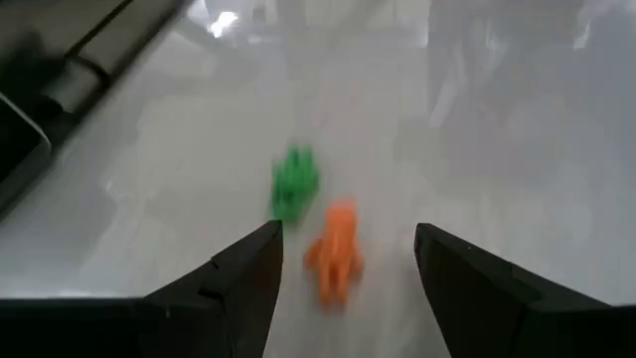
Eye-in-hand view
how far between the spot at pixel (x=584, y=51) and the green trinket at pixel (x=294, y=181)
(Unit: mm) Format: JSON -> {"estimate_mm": 198}
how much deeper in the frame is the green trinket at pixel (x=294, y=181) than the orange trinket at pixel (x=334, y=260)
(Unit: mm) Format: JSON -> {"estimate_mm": 21}
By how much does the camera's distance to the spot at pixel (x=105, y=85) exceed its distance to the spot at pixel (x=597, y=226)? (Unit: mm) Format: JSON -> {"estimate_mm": 55}
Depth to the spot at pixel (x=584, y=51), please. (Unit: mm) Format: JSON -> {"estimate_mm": 196}
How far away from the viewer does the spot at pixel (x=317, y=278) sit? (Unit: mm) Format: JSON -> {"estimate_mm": 120}
